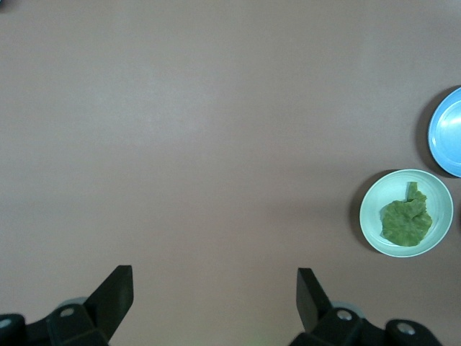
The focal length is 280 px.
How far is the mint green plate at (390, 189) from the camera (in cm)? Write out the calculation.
Actual size ≈ 19.8 cm
Opposite edges: (406, 169), (406, 256)
Size in pixels = 256 - 169 = 87 px
Distance = focal length × actual size / size in pixels = 280 × 19.8 / 87 = 63.7 cm
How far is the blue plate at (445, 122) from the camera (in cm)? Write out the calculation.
Actual size ≈ 14.7 cm
Opposite edges: (444, 99), (444, 169)
Size in pixels = 169 - 99 = 70 px
Distance = focal length × actual size / size in pixels = 280 × 14.7 / 70 = 58.8 cm
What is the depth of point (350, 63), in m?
0.585
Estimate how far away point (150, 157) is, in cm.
63.3
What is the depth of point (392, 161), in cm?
61.2
